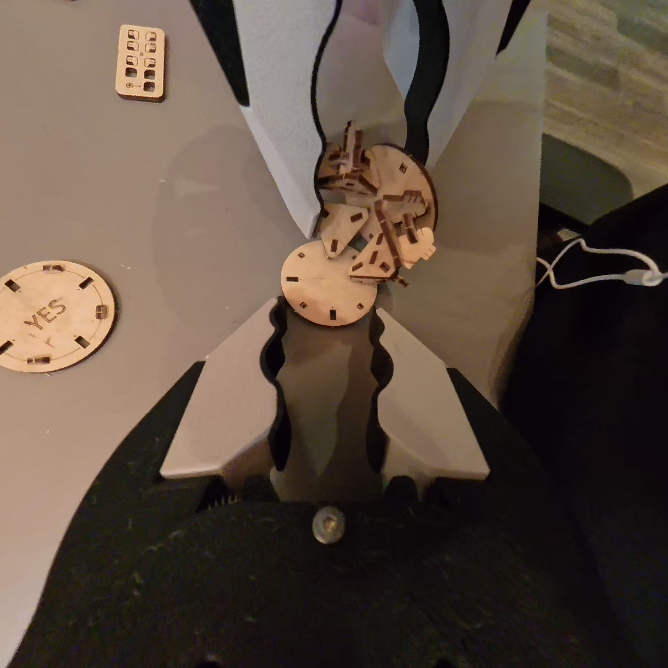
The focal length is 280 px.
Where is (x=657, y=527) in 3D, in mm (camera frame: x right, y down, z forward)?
(119, 72, 104)

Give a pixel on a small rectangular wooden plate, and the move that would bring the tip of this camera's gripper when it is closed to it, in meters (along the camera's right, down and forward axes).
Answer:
(141, 63), offset (-0.115, -0.147, 0.014)

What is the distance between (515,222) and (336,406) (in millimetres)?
180

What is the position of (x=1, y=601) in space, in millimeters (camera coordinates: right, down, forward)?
(-125, 100, 105)

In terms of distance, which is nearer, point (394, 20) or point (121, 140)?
point (394, 20)

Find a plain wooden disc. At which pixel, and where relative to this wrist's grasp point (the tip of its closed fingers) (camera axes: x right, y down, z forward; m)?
[325, 285], offset (-0.005, -0.011, -0.002)

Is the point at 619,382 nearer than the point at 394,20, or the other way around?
the point at 394,20

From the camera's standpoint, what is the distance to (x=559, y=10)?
155.9 cm

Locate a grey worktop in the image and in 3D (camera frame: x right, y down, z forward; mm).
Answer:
[108, 188], at (-120, -78, 149)

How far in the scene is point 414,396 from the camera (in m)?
0.082

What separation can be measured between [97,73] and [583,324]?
31.1 centimetres

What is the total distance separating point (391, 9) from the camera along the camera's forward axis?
0.354 ft

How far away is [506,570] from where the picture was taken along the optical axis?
0.045 metres

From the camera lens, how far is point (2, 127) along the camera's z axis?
0.146 meters

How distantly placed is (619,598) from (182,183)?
10.73 inches

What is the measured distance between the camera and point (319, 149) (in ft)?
0.313

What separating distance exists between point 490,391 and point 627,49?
2701 millimetres

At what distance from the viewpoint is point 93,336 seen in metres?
0.129

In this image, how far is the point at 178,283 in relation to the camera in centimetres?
14.5

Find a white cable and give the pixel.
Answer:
[596, 278]

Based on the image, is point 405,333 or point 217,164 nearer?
point 405,333

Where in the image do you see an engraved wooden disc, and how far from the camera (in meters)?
(47, 318), 0.127 meters
